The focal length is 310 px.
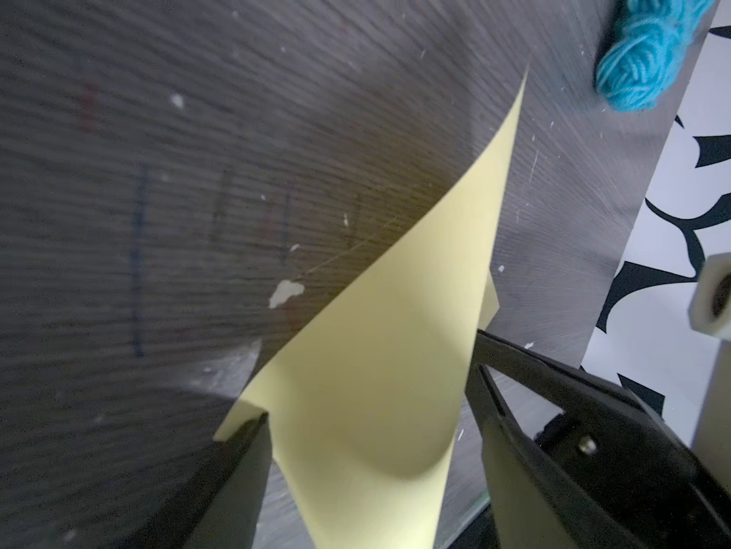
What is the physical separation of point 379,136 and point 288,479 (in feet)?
0.367

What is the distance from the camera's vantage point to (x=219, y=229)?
0.074m

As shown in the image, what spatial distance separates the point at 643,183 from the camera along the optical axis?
39.4 cm

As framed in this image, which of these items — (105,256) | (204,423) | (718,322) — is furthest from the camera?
(718,322)

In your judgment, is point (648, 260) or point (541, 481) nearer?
point (541, 481)

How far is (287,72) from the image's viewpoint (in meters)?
0.072

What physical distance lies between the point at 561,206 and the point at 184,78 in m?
0.239

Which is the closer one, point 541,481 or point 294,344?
point 541,481

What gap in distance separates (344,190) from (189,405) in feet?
0.229

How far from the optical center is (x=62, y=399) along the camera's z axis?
0.064 metres

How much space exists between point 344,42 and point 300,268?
5.8 centimetres

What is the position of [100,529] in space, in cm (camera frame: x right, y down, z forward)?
(-6.5, 5.8, 7.8)

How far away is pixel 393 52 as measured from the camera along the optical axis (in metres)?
0.089

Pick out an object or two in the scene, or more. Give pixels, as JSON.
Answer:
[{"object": "paper", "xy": [380, 362]}]

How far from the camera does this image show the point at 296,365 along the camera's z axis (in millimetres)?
98

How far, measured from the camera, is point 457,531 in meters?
0.293

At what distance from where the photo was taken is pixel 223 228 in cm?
7.4

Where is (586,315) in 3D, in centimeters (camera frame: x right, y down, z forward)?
(28.6, 4.9, 39.2)
